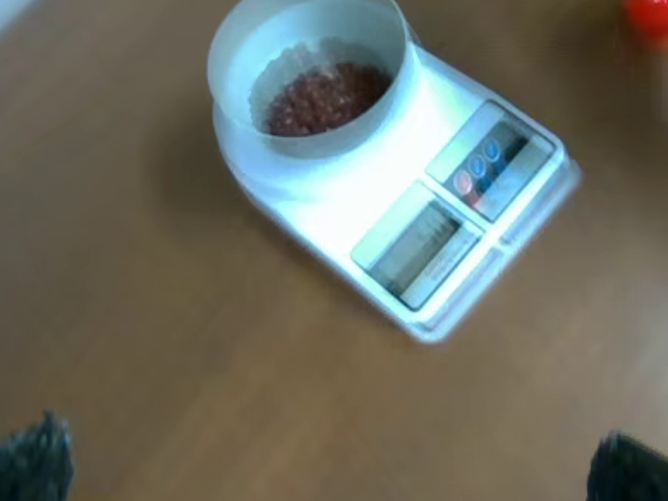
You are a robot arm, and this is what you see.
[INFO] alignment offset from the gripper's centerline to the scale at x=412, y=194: 1.8 inches to the right and 1.7 inches down
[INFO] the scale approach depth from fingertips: 10.5 inches
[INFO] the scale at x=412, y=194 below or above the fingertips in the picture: above
